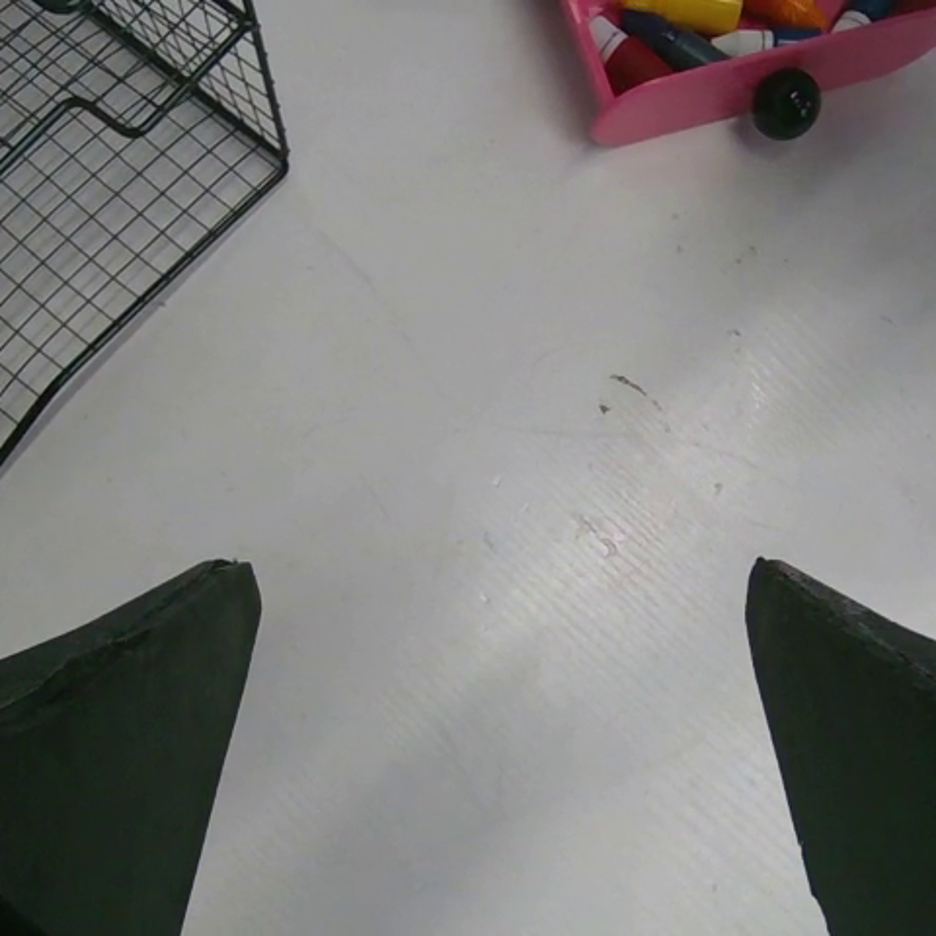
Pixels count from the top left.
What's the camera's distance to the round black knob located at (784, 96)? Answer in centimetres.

37.6 centimetres.

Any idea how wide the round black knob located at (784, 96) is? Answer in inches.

1.2 inches.

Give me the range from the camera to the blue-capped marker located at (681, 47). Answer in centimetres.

38.6 centimetres.

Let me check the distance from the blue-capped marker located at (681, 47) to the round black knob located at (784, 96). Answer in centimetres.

5.3 centimetres.

